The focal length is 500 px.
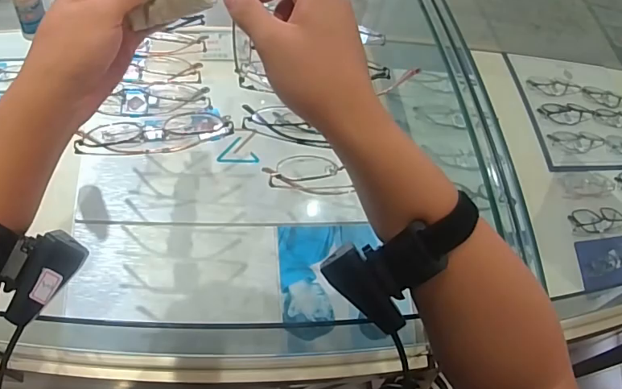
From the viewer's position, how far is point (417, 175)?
29.9 centimetres

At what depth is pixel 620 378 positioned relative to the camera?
1.405 metres

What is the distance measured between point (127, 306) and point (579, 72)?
3.091ft

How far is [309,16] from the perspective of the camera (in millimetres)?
288

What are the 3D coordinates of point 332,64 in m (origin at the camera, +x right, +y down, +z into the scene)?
(0.014, -0.076, 0.287)

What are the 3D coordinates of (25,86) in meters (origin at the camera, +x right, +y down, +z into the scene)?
(-0.169, -0.064, 0.256)

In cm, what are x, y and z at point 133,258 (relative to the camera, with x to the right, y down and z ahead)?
(-20.5, 7.8, 55.0)

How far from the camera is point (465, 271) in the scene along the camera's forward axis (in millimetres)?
303

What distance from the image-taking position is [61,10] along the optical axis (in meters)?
0.263

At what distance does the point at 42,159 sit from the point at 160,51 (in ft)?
0.647

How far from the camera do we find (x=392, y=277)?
327mm

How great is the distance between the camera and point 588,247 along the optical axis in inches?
28.11

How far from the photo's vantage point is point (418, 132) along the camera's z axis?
71.5 centimetres

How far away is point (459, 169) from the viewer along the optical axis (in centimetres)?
70.5
